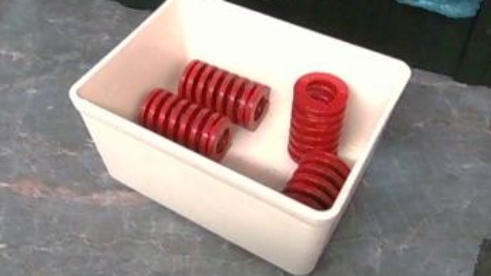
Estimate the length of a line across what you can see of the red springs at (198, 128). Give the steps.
Physical size ≈ 5.6 cm
Opposite edges: (144, 102), (230, 143)
Size in the image = √((230 - 144)² + (143 - 102)²) = 95 px
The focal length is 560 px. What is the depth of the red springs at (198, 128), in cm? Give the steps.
Depth = focal length · physical size / size in the image = 560 · 5.6 / 95 = 33.0 cm
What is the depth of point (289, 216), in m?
0.234
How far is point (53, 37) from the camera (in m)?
0.424
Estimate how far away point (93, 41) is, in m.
0.418
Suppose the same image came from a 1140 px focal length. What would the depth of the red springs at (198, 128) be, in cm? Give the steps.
Depth = focal length · physical size / size in the image = 1140 · 5.6 / 95 = 67.2 cm
